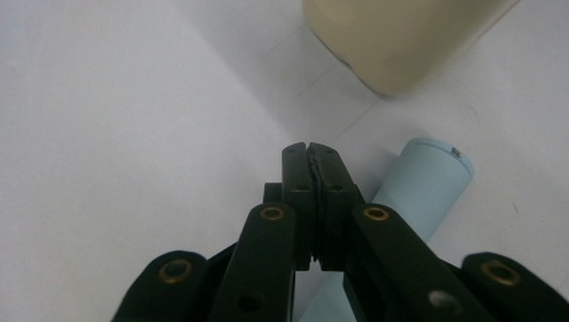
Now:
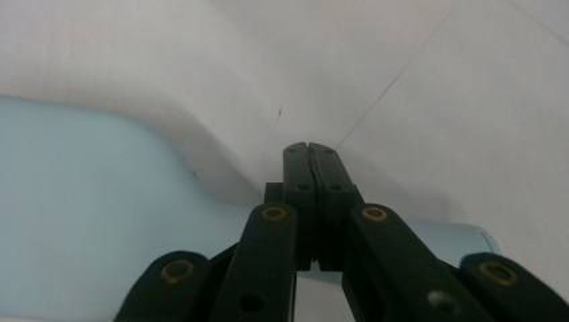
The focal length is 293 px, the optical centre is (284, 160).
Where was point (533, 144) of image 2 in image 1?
out of view
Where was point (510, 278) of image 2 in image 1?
on the gripper
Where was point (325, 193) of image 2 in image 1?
on the gripper
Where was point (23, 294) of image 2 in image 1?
out of view
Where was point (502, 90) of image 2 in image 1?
out of view
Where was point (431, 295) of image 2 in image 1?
on the gripper
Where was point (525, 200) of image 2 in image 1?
out of view
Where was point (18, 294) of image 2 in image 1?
out of view
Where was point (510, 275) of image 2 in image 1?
on the gripper
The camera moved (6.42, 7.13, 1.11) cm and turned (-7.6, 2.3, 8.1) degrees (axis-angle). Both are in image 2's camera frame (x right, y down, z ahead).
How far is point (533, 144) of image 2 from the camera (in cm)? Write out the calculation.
Match in image 1: out of view, so can't triangulate
Depth ≈ 13.0 cm
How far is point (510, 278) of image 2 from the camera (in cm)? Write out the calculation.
Match in image 1: it moves with the camera, so can't triangulate
Depth ≈ 5.4 cm
